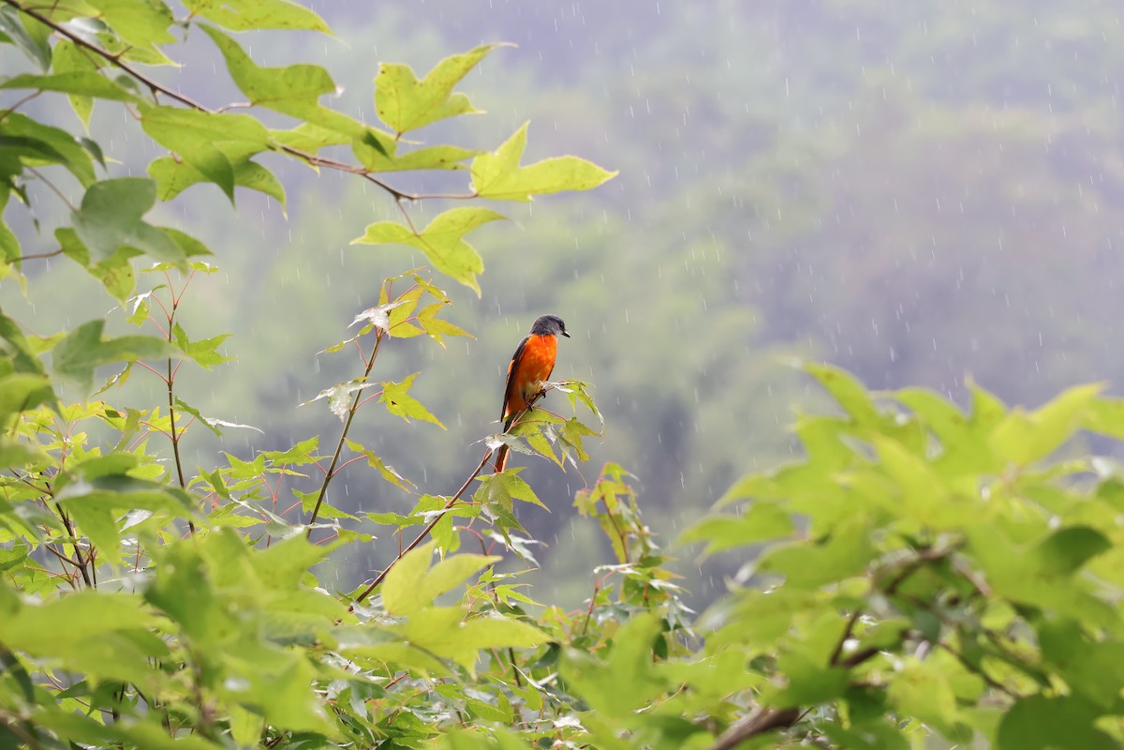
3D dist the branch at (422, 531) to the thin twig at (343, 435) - 14.0 centimetres
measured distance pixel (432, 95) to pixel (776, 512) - 42.9 centimetres
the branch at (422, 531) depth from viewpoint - 151.5 centimetres
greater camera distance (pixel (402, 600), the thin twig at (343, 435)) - The thin twig at (343, 435)
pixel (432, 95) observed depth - 109.3 centimetres
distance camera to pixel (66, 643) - 96.5 centimetres
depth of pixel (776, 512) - 96.9 centimetres
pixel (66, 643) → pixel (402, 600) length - 24.3 centimetres
